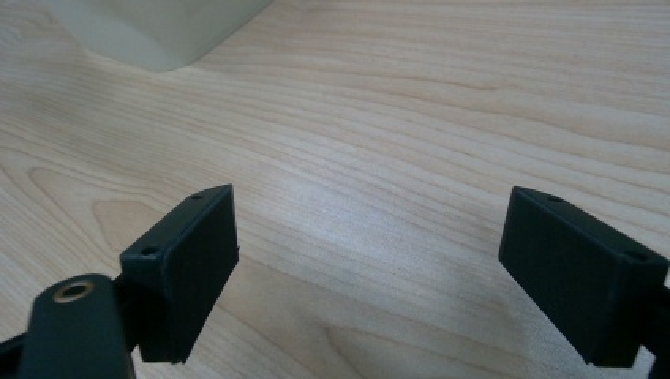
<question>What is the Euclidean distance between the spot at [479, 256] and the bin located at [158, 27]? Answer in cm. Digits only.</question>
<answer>20.8</answer>
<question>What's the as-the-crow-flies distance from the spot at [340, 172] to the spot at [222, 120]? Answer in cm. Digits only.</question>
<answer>7.7</answer>
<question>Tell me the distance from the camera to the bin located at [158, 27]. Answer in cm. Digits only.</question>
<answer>19.8</answer>
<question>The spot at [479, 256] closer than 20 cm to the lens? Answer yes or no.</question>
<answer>yes</answer>
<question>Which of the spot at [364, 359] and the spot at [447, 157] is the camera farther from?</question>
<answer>spot at [447, 157]</answer>
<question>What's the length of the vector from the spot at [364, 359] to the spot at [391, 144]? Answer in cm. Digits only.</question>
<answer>8.7</answer>
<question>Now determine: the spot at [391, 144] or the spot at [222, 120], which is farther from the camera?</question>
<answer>spot at [222, 120]</answer>
